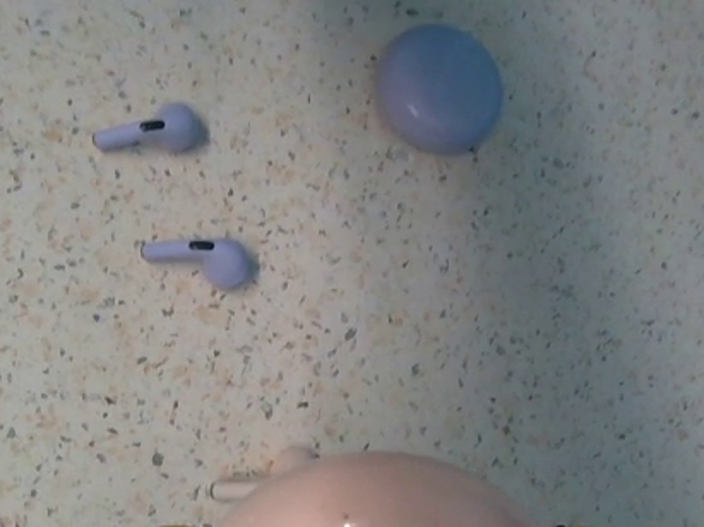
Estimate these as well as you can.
Tell me how far it is between the spot at pixel 463,41 and the lilac case at 439,86. Round it. approx. 2 cm
Range to the spot at pixel 502,173? Round it. approx. 27 cm
Depth estimate for the lilac case at 439,86, please. Round it. approx. 25 cm
The spot at pixel 677,307 closer than the spot at pixel 211,161? Write 1 for yes and 0 for no. 0
